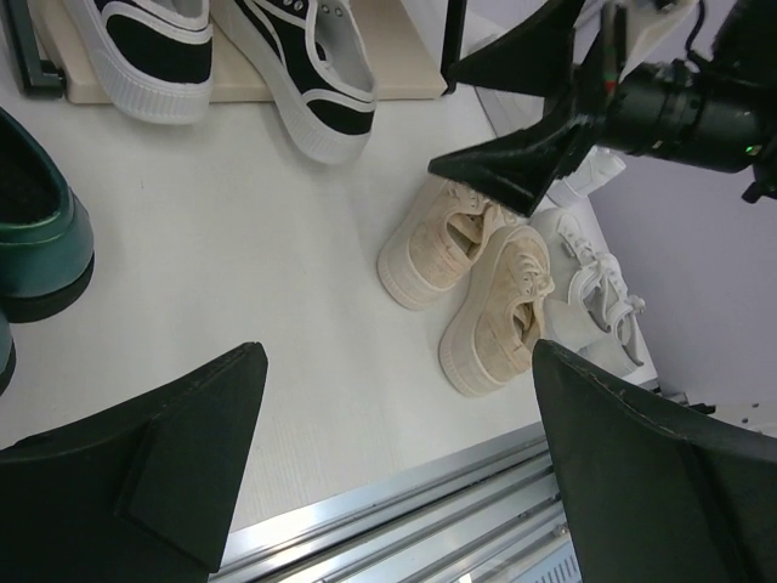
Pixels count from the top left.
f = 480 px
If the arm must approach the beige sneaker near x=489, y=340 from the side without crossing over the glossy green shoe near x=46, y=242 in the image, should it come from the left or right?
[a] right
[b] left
[a] right
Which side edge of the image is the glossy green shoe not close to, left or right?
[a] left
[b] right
[b] right
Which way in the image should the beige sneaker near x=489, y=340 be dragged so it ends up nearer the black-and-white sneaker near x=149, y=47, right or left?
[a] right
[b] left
[b] left
